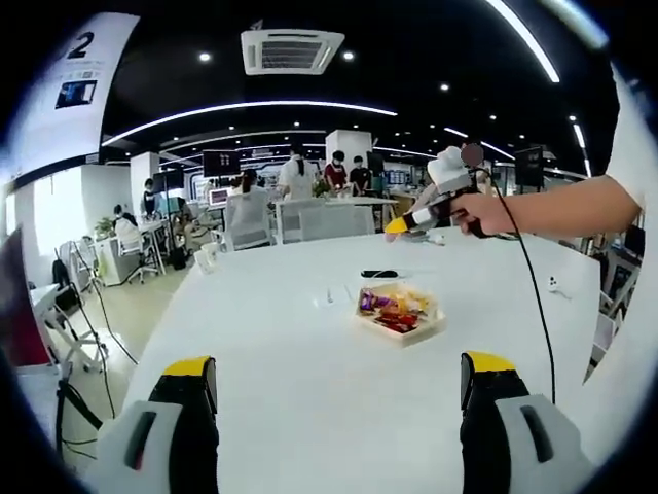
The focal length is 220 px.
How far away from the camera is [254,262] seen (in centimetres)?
85.0

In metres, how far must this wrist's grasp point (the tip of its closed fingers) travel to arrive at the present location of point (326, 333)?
0.337

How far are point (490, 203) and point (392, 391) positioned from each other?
1.117 ft

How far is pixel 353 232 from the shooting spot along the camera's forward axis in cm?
126.4

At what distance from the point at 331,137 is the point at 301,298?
592.6cm

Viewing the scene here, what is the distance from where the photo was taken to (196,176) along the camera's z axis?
4.924 meters

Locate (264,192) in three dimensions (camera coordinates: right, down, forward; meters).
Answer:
(-0.721, -0.646, 2.100)

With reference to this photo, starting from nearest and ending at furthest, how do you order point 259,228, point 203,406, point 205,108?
point 203,406
point 259,228
point 205,108

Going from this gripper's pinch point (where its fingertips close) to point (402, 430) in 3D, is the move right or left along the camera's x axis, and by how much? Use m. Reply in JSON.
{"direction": "right", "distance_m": 0.096}

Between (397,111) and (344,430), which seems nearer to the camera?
(344,430)

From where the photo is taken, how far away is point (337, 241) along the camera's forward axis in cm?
111.5

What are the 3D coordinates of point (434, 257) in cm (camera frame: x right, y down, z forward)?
(42.0, 0.9, 84.9)

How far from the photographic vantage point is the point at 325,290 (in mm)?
622

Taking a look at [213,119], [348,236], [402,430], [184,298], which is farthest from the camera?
[213,119]

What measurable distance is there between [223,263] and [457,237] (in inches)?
49.72

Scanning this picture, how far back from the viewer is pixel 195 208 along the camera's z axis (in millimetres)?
3647

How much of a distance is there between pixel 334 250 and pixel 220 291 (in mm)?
526

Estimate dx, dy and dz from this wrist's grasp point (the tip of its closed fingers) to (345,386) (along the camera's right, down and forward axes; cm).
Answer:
(2.1, 16.1, 18.2)

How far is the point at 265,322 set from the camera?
476 millimetres

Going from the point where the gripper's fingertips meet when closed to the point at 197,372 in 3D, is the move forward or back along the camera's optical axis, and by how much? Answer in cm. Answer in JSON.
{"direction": "back", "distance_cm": 4.5}

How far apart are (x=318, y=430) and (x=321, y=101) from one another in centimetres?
447.4

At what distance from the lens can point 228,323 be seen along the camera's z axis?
463 mm

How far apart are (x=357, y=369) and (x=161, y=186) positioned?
3.975 m

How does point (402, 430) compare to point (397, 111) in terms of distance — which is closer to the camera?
point (402, 430)

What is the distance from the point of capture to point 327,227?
121.1 centimetres

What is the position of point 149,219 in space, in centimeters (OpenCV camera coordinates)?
(-346.4, -67.2, 292.9)

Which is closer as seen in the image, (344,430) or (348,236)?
(344,430)
